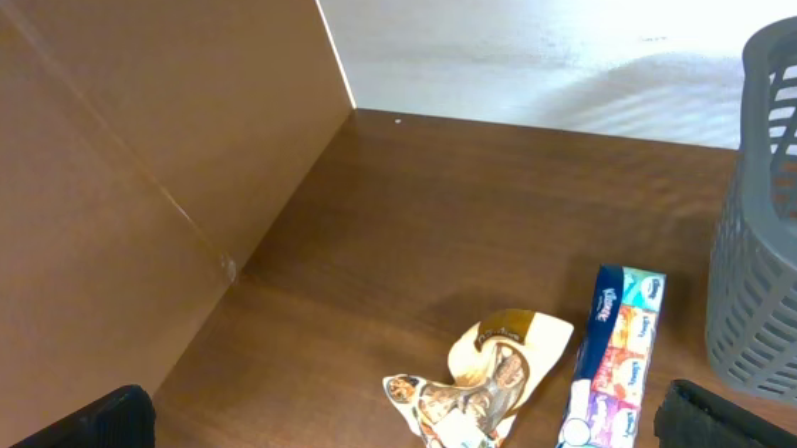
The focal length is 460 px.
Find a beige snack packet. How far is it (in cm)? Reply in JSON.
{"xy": [459, 416], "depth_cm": 49.2}
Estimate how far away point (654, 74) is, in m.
0.65
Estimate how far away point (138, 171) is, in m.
0.54
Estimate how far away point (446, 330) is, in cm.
60.0
